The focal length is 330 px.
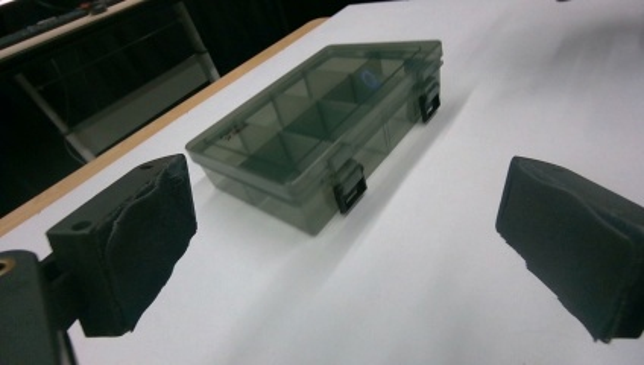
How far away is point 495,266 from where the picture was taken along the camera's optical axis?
0.173 meters

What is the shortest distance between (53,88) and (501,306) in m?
1.808

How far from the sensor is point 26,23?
1.259m

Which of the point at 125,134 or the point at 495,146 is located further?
the point at 125,134

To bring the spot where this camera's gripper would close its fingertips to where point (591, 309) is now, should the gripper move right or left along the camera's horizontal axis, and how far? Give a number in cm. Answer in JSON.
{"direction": "right", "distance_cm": 4.3}

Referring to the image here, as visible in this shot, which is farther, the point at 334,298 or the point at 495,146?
the point at 495,146

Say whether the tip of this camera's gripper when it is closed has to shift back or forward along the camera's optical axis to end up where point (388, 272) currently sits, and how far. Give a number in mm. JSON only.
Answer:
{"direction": "forward", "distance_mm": 75}

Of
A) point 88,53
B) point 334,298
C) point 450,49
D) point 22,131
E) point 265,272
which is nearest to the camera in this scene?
point 334,298

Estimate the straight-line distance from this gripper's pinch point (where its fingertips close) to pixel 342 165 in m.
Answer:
0.101

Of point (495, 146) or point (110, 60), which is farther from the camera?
point (110, 60)

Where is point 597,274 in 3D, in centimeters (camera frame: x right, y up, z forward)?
(5.3, -1.8, 6.3)

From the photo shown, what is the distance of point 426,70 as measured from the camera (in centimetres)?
26.4

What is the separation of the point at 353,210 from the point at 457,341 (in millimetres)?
105

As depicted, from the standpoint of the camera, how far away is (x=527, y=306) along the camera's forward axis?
0.154m

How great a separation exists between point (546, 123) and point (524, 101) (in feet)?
0.123

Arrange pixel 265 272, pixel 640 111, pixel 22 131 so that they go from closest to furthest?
1. pixel 265 272
2. pixel 640 111
3. pixel 22 131

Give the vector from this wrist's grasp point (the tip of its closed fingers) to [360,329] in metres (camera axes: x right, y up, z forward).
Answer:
(0.010, -0.072, 0.055)

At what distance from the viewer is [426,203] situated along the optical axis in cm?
21.9

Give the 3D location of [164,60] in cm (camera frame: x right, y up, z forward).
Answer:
(-86.2, 67.1, 179.7)

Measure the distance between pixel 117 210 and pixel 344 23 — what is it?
594 mm

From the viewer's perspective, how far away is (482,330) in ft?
0.496

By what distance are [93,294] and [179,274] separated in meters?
0.180

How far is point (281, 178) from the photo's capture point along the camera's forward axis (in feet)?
0.648

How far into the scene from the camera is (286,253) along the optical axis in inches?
8.60

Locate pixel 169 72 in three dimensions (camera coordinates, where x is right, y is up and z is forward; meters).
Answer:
(-0.821, 0.593, 1.764)

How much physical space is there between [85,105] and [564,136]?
188.8 centimetres

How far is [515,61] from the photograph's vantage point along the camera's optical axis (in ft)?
1.075
